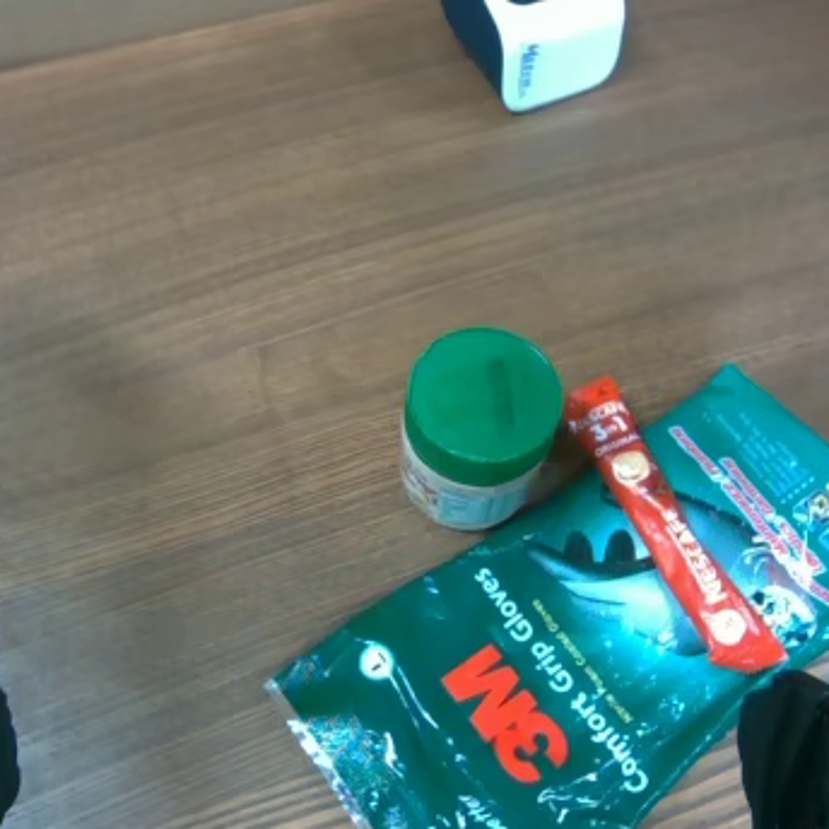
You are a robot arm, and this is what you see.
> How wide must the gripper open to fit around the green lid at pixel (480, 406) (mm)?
Roughly 64 mm.
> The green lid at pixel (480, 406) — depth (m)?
Roughly 0.325 m.
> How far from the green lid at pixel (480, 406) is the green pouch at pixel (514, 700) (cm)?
Roughly 12.7 cm.
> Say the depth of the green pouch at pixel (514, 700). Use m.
Roughly 0.336 m.
